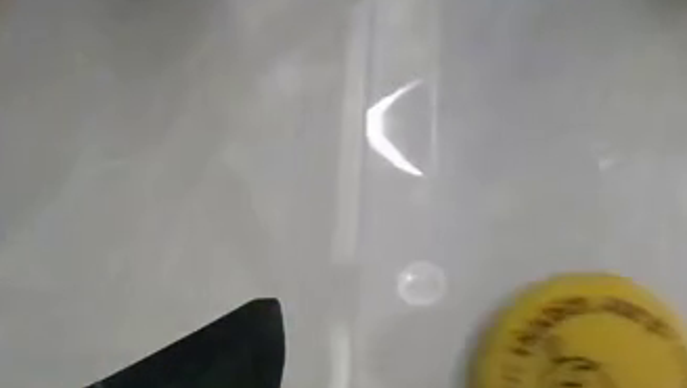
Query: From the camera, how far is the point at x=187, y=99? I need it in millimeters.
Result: 303 millimeters.
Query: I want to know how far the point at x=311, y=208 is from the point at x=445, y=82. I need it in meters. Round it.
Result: 0.08 meters.
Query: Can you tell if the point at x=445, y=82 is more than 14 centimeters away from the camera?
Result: Yes.
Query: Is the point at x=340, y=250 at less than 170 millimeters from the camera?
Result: No.
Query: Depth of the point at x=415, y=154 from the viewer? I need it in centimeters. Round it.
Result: 28 centimeters.
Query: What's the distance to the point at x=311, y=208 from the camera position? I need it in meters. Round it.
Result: 0.27 meters.
